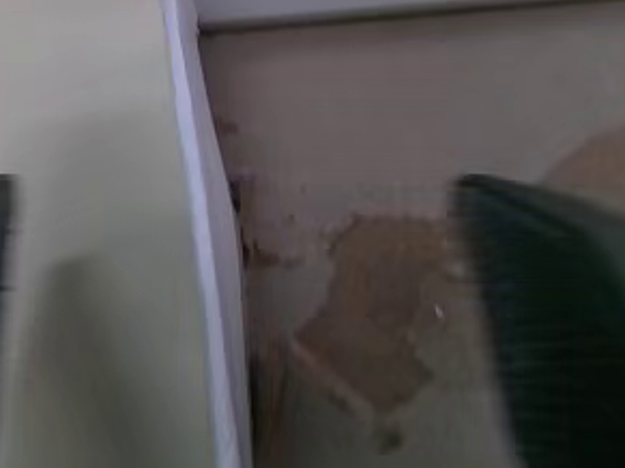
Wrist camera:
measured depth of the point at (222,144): 5 in
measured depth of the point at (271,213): 5 in
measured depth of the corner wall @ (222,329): 4 in
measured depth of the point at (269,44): 5 in
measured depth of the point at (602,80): 5 in
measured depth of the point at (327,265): 5 in
